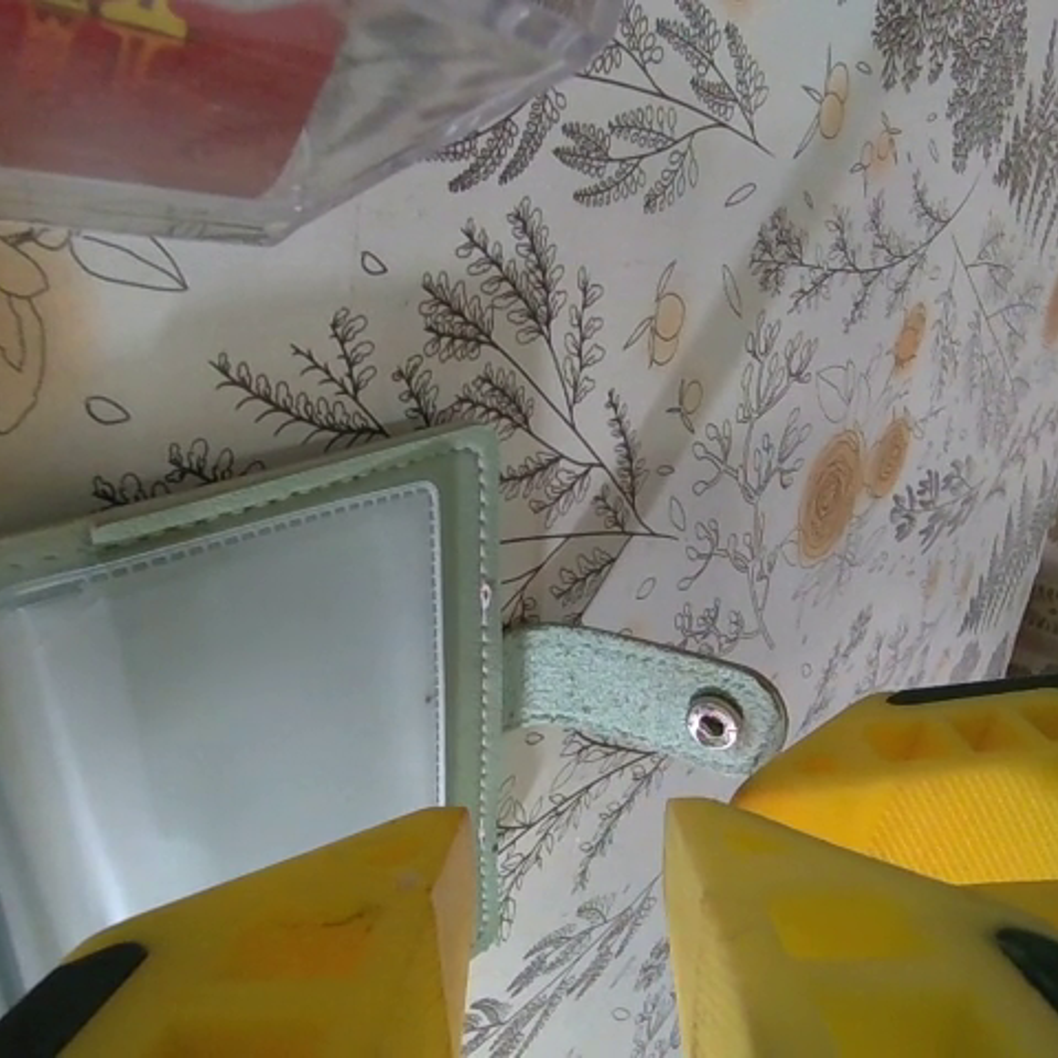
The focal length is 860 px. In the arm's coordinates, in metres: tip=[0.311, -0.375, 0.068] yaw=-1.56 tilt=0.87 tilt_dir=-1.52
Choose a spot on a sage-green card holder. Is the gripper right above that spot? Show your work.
Sage-green card holder: at (117, 710)
Going straight down, the gripper lands at: (328, 696)
Offset right in the image ≈ -0.027 m
Offset up in the image ≈ 0.011 m
Image right, in the arm's axes = (cos(yaw), sin(yaw)) = (cos(-1.56), sin(-1.56)) = (0.011, -1.000)
Image up, in the arm's axes = (-sin(yaw), cos(yaw)) = (1.000, 0.011)
Move = offset right × image right + offset up × image up = -0.027 × (0.011, -1.000) + 0.011 × (1.000, 0.011) = (0.011, 0.027) m
Goal = tip + move = (0.311, -0.375) + (0.011, 0.027) = (0.322, -0.348) m
Distance to move = √(0.011² + 0.027²) = 0.029 m
Lined up (within 0.02 m)? 0.029 ≥ 0.02, so no
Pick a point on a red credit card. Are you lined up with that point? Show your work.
Red credit card: at (166, 93)
Going straight down, the gripper lands at: (328, 696)
Offset right in the image ≈ -0.015 m
Offset up in the image ≈ 0.074 m
Image right, in the arm's axes = (cos(yaw), sin(yaw)) = (cos(-1.56), sin(-1.56)) = (0.011, -1.000)
Image up, in the arm's axes = (-sin(yaw), cos(yaw)) = (1.000, 0.011)
Move = offset right × image right + offset up × image up = -0.015 × (0.011, -1.000) + 0.074 × (1.000, 0.011) = (0.074, 0.016) m
Goal = tip + move = (0.311, -0.375) + (0.074, 0.016) = (0.385, -0.359) m
Distance to move = √(0.074² + 0.016²) = 0.076 m
Lined up (within 0.02 m)? 0.076 ≥ 0.02, so no
